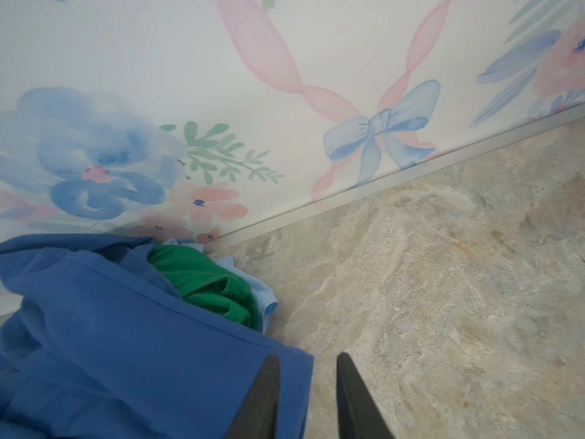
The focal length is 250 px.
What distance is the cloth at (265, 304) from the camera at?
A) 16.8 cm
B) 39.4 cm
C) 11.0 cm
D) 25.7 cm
D
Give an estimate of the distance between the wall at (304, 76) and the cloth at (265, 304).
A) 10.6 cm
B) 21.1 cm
B
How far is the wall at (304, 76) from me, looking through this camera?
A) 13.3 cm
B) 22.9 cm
B
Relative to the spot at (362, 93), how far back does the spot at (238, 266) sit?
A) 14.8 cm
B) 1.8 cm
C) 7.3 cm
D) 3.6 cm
C
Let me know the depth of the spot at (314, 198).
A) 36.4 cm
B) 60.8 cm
A
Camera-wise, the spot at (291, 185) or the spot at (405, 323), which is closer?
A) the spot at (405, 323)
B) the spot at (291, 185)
A
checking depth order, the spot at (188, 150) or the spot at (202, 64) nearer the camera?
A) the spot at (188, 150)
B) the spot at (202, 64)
B
